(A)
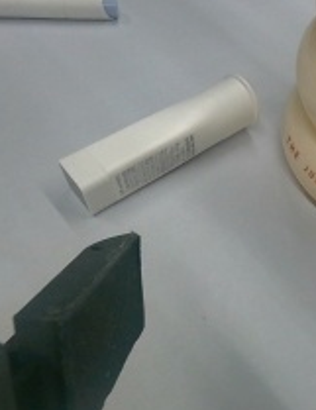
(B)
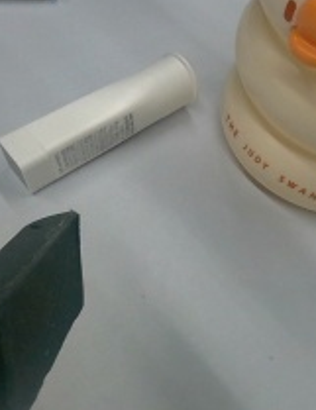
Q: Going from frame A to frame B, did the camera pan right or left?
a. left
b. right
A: b
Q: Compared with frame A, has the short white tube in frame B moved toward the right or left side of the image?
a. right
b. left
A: b
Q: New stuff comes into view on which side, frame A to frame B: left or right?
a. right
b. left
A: a
